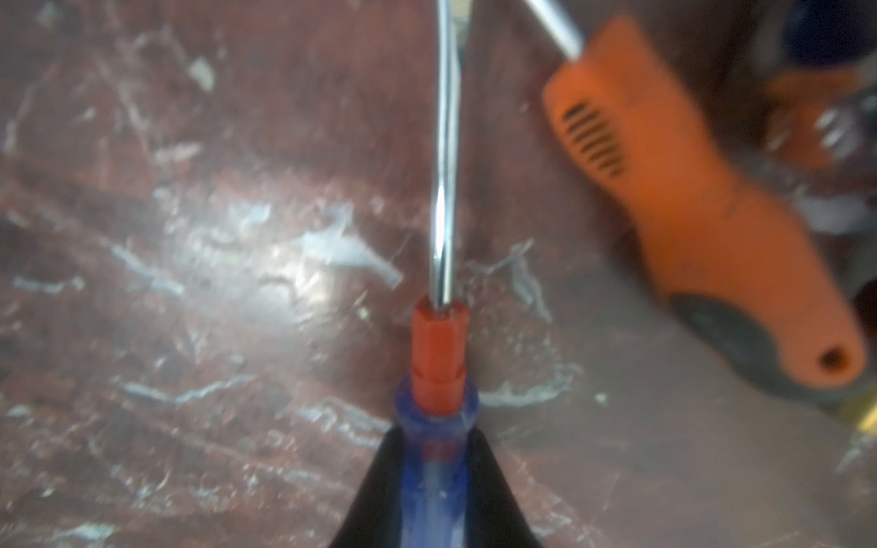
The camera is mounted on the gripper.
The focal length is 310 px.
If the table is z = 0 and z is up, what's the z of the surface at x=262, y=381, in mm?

About 0 mm

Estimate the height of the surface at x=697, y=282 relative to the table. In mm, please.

About 19 mm

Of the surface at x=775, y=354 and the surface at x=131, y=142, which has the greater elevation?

The surface at x=775, y=354

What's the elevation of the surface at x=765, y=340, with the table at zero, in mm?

About 24 mm

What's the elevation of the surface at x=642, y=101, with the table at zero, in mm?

About 17 mm

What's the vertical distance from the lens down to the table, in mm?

About 69 mm

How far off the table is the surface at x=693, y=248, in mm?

About 18 mm

